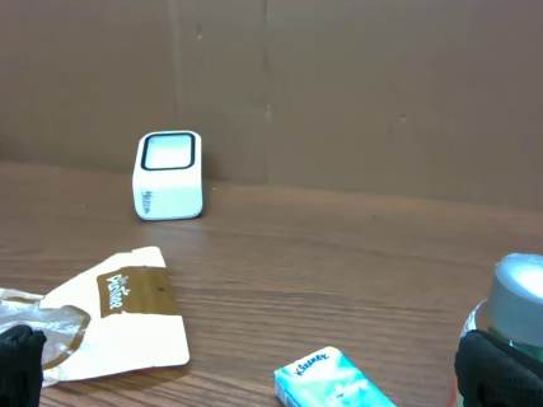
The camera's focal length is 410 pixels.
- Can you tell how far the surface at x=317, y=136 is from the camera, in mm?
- 606 mm from the camera.
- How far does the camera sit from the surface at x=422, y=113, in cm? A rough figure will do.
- It's about 56 cm away.
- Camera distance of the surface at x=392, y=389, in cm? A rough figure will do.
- The depth is 30 cm.
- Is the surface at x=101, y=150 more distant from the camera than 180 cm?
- No
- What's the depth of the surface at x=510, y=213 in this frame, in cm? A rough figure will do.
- Looks like 56 cm.
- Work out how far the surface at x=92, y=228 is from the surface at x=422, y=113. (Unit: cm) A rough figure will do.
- 46 cm
